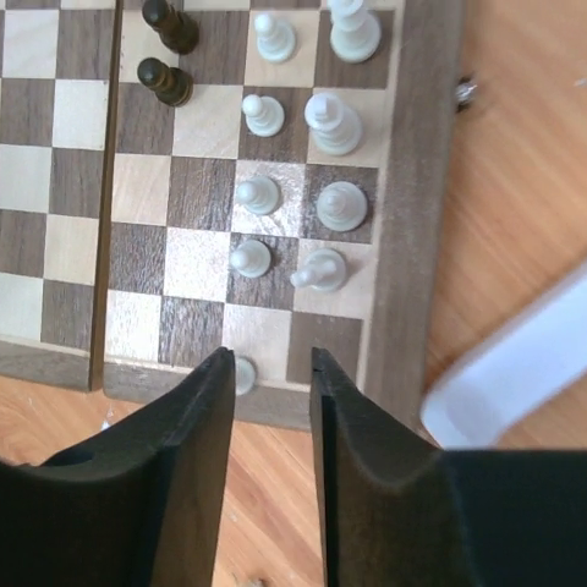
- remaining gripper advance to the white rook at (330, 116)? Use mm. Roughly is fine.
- Approximately 86 mm.
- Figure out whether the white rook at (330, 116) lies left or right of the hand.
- Right, no doubt.
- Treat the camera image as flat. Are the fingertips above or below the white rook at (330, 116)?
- The fingertips appear below the white rook at (330, 116) in the camera image.
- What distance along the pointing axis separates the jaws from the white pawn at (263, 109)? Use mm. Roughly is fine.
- Around 104 mm to go.
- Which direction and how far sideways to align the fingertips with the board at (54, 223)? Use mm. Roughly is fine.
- Estimate: 103 mm to the left.
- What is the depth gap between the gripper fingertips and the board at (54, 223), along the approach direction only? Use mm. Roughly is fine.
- 97 mm along the approach axis.
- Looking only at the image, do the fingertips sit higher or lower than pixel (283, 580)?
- In the image, the fingertips appear higher than pixel (283, 580).
